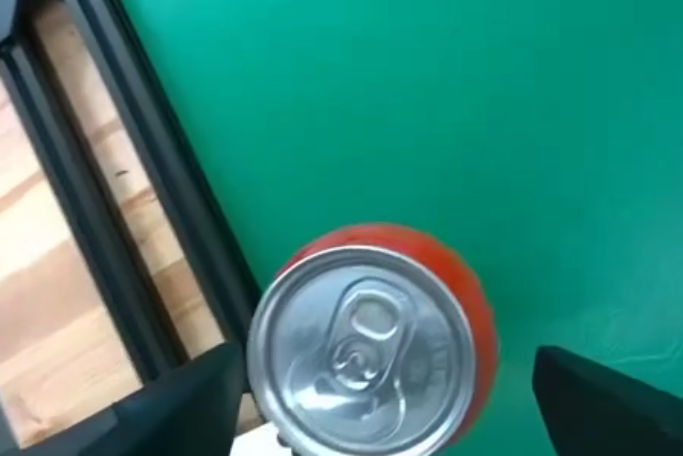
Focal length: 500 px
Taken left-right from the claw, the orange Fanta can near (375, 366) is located 0.3 centimetres to the left.
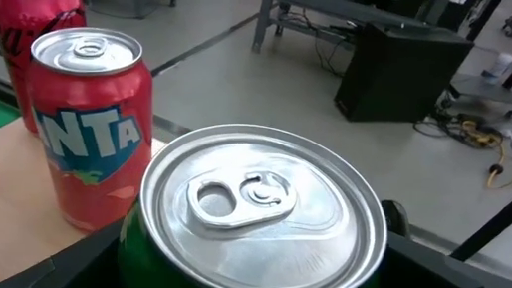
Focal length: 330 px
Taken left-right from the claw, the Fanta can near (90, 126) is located 7.1 centimetres to the left.
